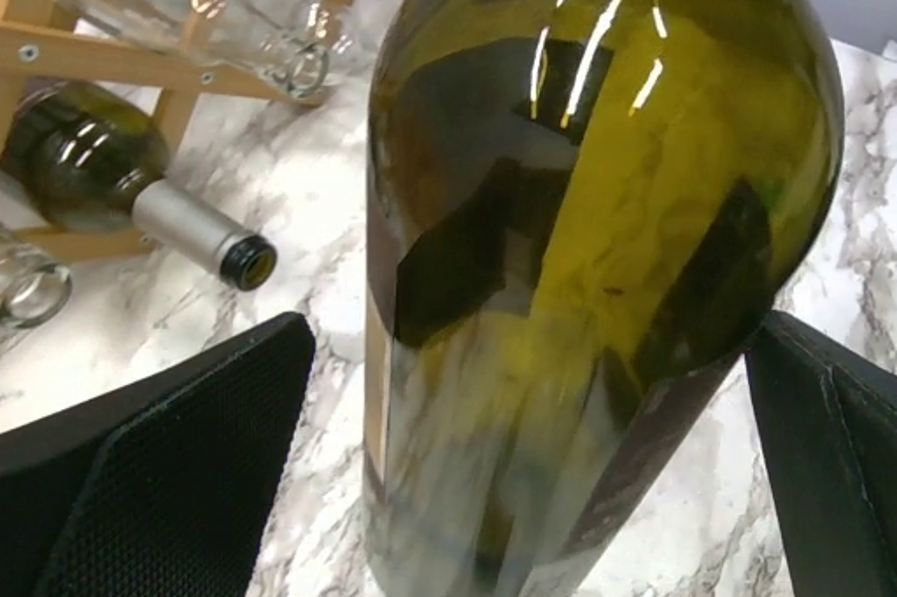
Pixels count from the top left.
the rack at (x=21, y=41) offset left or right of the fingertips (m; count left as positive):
0.22
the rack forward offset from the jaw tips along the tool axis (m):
0.19
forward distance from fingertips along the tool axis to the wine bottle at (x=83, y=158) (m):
0.19
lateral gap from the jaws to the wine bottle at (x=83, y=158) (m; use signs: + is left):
0.23
